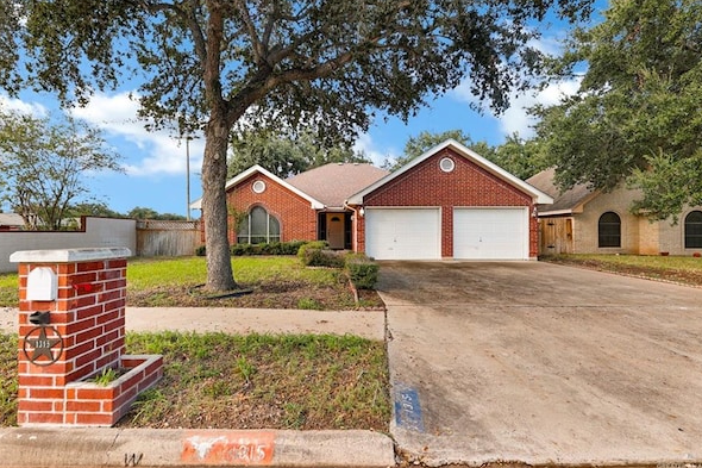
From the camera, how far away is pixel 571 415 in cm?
295

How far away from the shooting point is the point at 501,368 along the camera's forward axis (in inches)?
151

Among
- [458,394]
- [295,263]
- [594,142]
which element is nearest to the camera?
[458,394]

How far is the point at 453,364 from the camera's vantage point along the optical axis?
3.92 m

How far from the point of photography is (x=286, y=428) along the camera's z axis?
260 centimetres

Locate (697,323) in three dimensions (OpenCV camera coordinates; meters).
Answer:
(5.37, 1.38, 5.67)

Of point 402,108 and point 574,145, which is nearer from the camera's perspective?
point 402,108

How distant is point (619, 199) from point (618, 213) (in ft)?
2.31

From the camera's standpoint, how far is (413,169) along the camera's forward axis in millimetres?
15197

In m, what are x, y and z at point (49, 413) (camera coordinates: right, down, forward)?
(-2.13, 1.27, 2.50)

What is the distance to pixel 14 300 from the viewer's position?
6510 mm

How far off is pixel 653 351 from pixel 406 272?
730cm

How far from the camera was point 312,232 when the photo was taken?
17.7m

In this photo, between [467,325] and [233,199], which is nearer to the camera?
[467,325]

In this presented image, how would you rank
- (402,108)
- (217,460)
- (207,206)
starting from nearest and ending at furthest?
(217,460) → (207,206) → (402,108)

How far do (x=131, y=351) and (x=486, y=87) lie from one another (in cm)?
807

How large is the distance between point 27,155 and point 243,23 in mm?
12346

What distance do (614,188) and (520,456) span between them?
18.6 meters

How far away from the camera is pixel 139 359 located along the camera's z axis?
10.1 feet

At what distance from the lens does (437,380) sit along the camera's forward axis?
353 cm

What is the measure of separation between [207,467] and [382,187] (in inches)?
527

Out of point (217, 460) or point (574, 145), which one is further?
point (574, 145)

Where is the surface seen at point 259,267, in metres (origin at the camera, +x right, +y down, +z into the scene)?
(-2.94, 1.07, 11.46)
